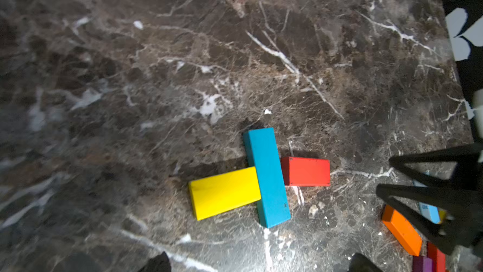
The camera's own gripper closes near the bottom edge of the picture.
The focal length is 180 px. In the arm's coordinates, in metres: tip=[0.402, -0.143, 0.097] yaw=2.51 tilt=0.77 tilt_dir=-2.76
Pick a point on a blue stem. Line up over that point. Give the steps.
Blue stem: pixel (267, 177)
Going straight down, the gripper lands at: (215, 232)
Offset right in the picture ≈ 0.045 m
Offset up in the picture ≈ 0.047 m
Picture right, in the arm's axes = (cos(yaw), sin(yaw)) = (cos(2.51), sin(2.51)) = (-0.807, 0.590)
Picture up, in the arm's axes = (-sin(yaw), cos(yaw)) = (-0.590, -0.807)
Move = offset right × picture right + offset up × picture up = 0.045 × (-0.807, 0.590) + 0.047 × (-0.590, -0.807) = (-0.064, -0.011) m
Goal = tip + move = (0.402, -0.143) + (-0.064, -0.011) = (0.338, -0.154) m
Length of the move = √((-0.064)² + (-0.011)²) = 0.065 m
Lined up before the move (within 0.02 m)? 0.065 ≥ 0.02, so no
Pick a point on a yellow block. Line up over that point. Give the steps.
Yellow block: pixel (225, 192)
Going straight down, the gripper lands at: (215, 232)
Offset right in the picture ≈ 0.003 m
Offset up in the picture ≈ 0.033 m
Picture right, in the arm's axes = (cos(yaw), sin(yaw)) = (cos(2.51), sin(2.51)) = (-0.807, 0.590)
Picture up, in the arm's axes = (-sin(yaw), cos(yaw)) = (-0.590, -0.807)
Move = offset right × picture right + offset up × picture up = 0.003 × (-0.807, 0.590) + 0.033 × (-0.590, -0.807) = (-0.022, -0.025) m
Goal = tip + move = (0.402, -0.143) + (-0.022, -0.025) = (0.380, -0.168) m
Length of the move = √((-0.022)² + (-0.025)²) = 0.033 m
Lined up before the move (within 0.02 m)? 0.033 ≥ 0.02, so no
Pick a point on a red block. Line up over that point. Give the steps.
Red block: pixel (306, 171)
Going straight down, the gripper lands at: (215, 232)
Offset right in the picture ≈ 0.095 m
Offset up in the picture ≈ 0.053 m
Picture right, in the arm's axes = (cos(yaw), sin(yaw)) = (cos(2.51), sin(2.51)) = (-0.807, 0.590)
Picture up, in the arm's axes = (-sin(yaw), cos(yaw)) = (-0.590, -0.807)
Move = offset right × picture right + offset up × picture up = 0.095 × (-0.807, 0.590) + 0.053 × (-0.590, -0.807) = (-0.108, 0.013) m
Goal = tip + move = (0.402, -0.143) + (-0.108, 0.013) = (0.294, -0.130) m
Length of the move = √((-0.108)² + 0.013²) = 0.109 m
Lined up before the move (within 0.02 m)? 0.109 ≥ 0.02, so no
